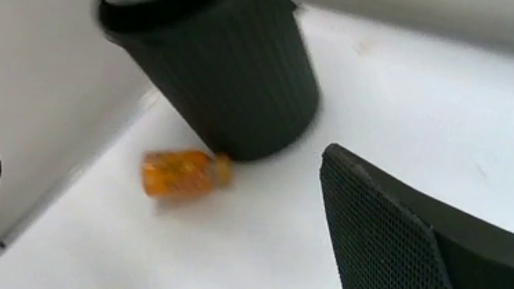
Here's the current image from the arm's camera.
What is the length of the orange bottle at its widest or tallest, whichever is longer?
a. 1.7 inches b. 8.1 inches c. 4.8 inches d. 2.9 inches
c. 4.8 inches
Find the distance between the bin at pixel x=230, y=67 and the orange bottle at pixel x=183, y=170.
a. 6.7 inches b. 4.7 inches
a. 6.7 inches
